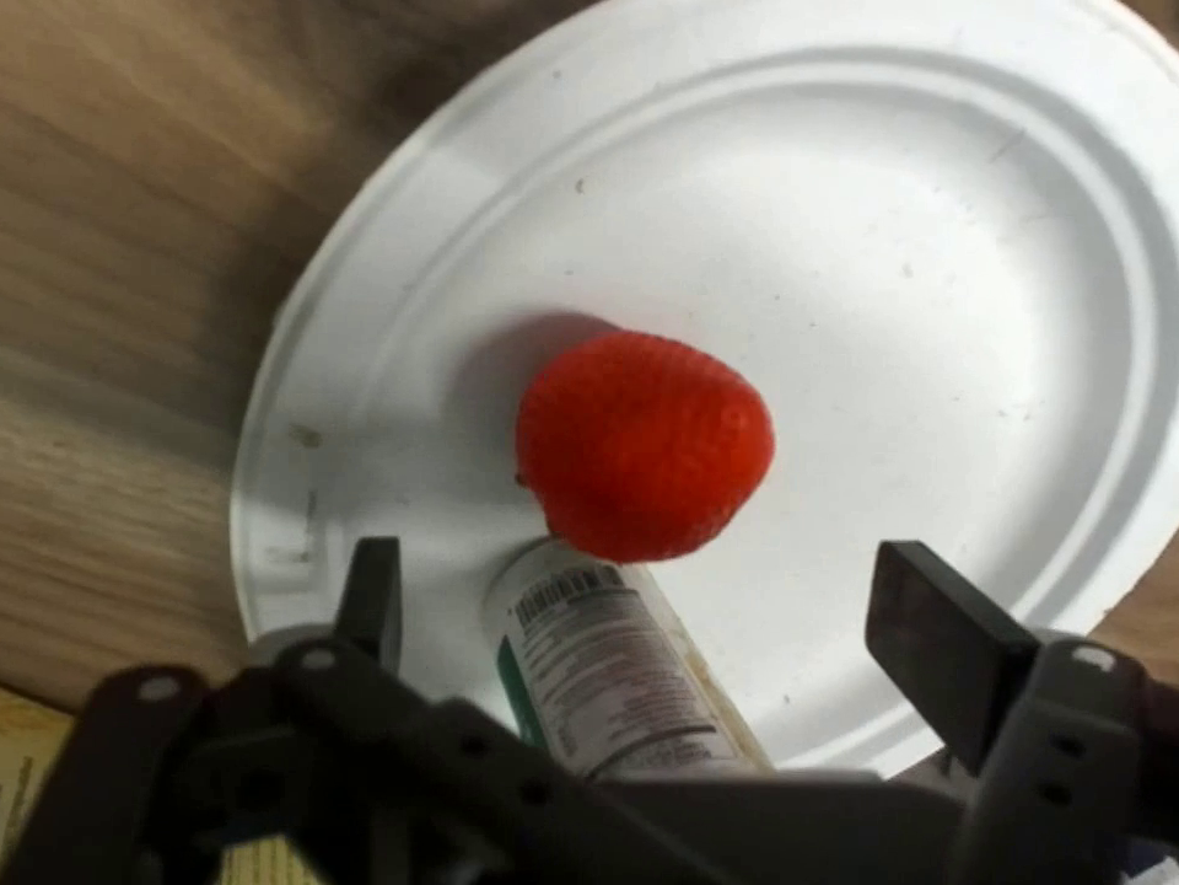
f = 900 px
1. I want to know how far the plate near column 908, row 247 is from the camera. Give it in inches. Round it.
7 in.
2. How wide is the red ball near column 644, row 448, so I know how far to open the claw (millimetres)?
43 mm.
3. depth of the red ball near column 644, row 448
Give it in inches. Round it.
6 in.
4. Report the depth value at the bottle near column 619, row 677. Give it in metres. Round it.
0.17 m.
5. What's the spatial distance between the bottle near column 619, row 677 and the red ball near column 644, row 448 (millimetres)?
46 mm.
